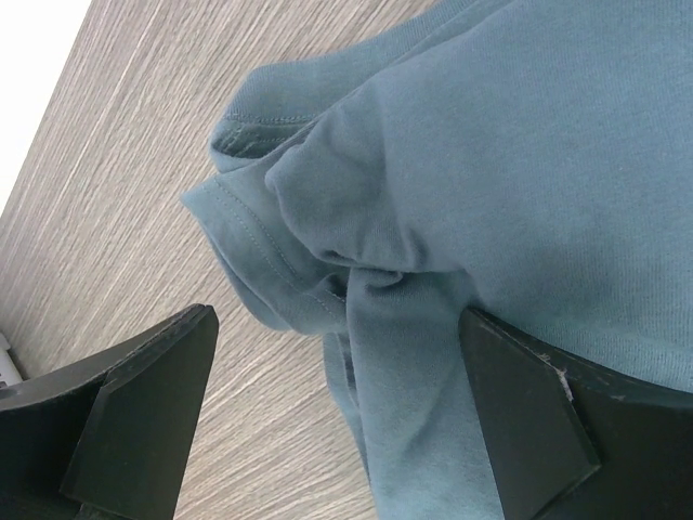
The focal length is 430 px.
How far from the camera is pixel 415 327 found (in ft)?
0.472

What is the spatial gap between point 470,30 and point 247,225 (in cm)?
9.8

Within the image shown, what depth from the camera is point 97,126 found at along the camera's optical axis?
0.244 m

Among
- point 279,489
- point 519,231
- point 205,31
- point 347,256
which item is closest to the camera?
point 519,231

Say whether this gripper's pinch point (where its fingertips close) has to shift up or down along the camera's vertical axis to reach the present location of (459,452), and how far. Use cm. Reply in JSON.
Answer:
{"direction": "down", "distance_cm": 4.8}

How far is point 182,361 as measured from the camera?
117 millimetres

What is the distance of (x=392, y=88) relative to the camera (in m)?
0.129

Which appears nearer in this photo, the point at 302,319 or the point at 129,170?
the point at 302,319

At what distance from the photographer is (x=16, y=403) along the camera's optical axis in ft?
0.209

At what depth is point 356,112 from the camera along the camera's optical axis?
0.439ft

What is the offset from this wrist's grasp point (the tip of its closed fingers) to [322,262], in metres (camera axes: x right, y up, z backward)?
(-0.006, 0.018, -0.007)

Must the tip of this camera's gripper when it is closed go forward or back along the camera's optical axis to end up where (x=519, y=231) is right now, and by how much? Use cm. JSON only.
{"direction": "back", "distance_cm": 2.9}

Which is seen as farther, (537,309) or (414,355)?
(414,355)

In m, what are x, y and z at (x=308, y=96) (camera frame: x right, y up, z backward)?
(-0.015, 0.062, -0.158)

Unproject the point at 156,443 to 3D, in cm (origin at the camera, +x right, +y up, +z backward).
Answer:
(-4.6, -4.4, -10.2)

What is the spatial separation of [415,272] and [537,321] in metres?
0.039

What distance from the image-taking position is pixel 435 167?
0.125 meters

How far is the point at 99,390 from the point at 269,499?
0.196m

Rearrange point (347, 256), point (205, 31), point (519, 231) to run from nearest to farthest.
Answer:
point (519, 231)
point (347, 256)
point (205, 31)

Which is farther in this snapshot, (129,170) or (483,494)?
(129,170)

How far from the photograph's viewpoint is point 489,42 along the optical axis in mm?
120

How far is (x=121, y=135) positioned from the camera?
0.773ft

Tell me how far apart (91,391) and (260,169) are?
0.099 metres

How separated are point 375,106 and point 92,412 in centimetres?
10.8

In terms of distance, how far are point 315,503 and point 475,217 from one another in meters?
0.180

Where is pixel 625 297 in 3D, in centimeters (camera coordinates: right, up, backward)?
(7.7, -1.0, -11.6)

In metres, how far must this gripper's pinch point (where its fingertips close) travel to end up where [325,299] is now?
0.011
